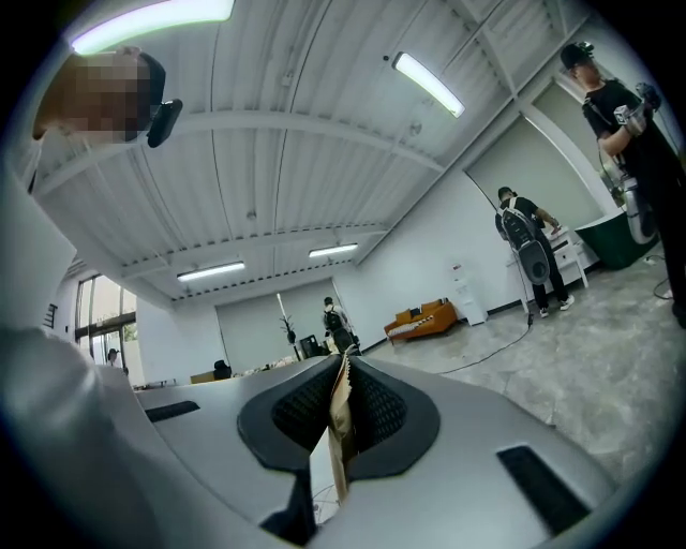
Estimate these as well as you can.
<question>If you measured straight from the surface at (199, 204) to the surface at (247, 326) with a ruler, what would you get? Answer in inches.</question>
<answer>125.8in</answer>
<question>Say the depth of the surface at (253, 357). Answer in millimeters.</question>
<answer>3488mm</answer>
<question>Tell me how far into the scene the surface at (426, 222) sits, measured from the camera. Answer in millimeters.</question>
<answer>3154mm</answer>
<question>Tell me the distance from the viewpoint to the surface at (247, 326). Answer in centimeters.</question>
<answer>370.7cm</answer>
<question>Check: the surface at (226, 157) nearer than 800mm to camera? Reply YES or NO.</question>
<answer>NO</answer>
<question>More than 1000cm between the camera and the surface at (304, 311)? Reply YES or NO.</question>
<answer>NO</answer>
